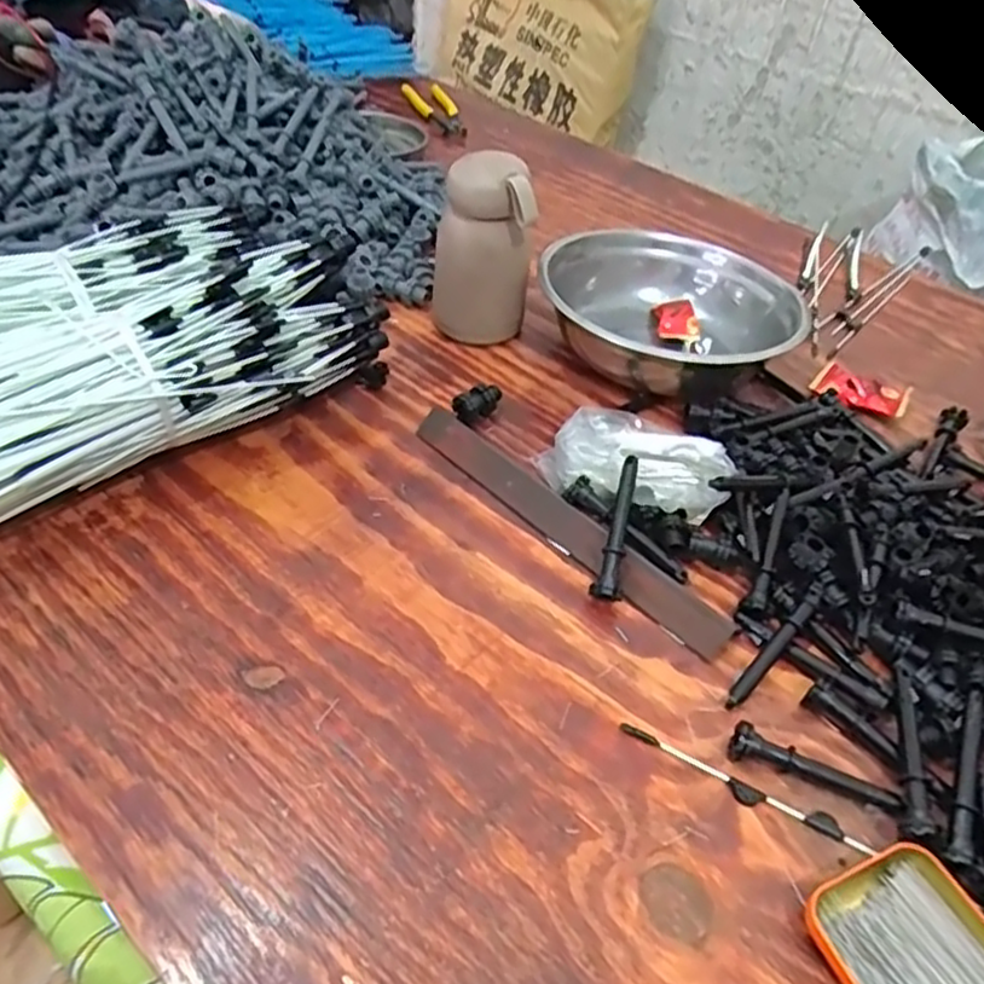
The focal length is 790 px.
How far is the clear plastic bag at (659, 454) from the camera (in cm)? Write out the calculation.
Endpoints: (544, 451), (729, 497)
Actual span ~ 13.3 cm
Apparent span = sqrt((729 - 544)**2 + (497 - 451)**2) = 191 px
Distance = focal length * actual span / apparent span = 790 * 13.3 / 191 = 55.0 cm
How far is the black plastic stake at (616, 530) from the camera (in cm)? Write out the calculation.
Endpoints: (627, 456), (605, 601)
Actual span ~ 9.2 cm
Apparent span = sqrt((627 - 605)**2 + (601 - 456)**2) = 147 px
Distance = focal length * actual span / apparent span = 790 * 9.2 / 147 = 49.4 cm
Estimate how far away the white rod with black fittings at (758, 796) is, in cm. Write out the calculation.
Endpoints: (629, 736), (868, 846)
Actual span ~ 13.6 cm
Apparent span = sqrt((868 - 629)**2 + (846 - 736)**2) = 263 px
Distance = focal length * actual span / apparent span = 790 * 13.6 / 263 = 40.9 cm
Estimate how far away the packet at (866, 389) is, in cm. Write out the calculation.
Endpoints: (815, 376), (906, 407)
Actual span ~ 8.2 cm
Apparent span = sqrt((906 - 815)**2 + (407 - 376)**2) = 96 px
Distance = focal length * actual span / apparent span = 790 * 8.2 / 96 = 67.5 cm
